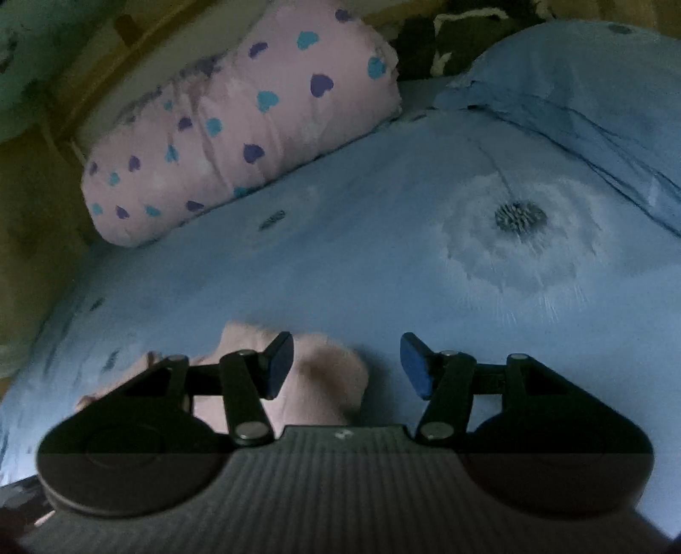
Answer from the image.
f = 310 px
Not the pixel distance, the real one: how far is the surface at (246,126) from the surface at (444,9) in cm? The 3D distance between the surface at (246,126) and the surface at (444,9) comes to 76.1 cm.
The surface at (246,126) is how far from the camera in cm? Along the camera's viewing axis, the surface at (246,126) is 53.5 cm out.
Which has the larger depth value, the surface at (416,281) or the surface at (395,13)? Comparing how far the surface at (416,281) and the surface at (395,13) are from the camera, the farther is the surface at (395,13).
